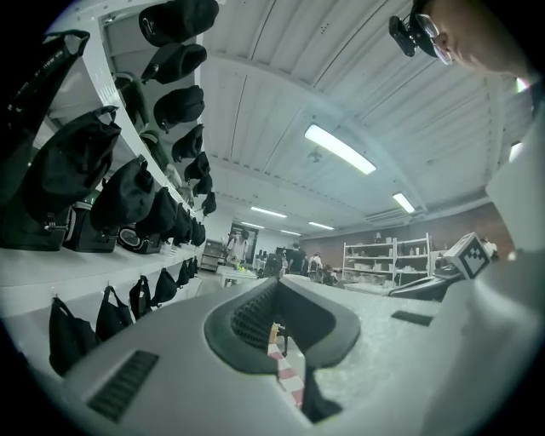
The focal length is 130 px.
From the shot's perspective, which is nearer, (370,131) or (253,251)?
(370,131)

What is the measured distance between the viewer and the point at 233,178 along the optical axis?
3179mm

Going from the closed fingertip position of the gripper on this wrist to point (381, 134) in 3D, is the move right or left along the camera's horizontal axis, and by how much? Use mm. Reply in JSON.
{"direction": "right", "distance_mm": 1482}

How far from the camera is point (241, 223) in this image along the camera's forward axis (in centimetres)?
470.4

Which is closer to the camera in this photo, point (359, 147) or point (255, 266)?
point (359, 147)

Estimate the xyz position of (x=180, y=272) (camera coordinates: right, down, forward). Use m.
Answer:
(-0.826, 0.511, 0.936)

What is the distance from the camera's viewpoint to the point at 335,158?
200.5 cm

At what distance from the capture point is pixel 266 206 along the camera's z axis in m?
4.678

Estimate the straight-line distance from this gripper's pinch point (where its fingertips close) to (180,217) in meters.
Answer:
0.775

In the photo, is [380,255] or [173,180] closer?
[173,180]

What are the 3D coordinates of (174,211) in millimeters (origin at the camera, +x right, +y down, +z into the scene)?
(-429, -16, 476)

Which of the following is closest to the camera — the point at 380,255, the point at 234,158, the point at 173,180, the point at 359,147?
the point at 173,180

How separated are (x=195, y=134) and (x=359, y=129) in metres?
1.844

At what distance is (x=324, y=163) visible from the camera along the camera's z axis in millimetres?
2183

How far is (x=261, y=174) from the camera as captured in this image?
276.2 centimetres

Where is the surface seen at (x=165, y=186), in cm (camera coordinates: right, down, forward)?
(-50.9, -13.8, 49.5)

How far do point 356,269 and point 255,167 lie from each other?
4.528m

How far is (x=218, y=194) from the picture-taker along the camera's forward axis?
4.236 meters

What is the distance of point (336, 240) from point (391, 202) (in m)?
2.491

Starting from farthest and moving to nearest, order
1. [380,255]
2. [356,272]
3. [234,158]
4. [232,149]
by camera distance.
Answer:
[356,272]
[380,255]
[234,158]
[232,149]

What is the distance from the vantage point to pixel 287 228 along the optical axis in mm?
4859

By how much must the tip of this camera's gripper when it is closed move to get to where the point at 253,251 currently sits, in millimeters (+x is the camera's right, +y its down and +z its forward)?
(-754, 1289, 4491)

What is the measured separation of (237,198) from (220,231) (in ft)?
4.427

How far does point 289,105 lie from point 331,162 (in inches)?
48.99

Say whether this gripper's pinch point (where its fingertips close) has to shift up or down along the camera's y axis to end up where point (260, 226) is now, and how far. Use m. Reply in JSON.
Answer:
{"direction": "down", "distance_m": 0.381}

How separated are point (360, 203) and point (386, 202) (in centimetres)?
72.9

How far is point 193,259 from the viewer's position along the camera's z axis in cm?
138.8
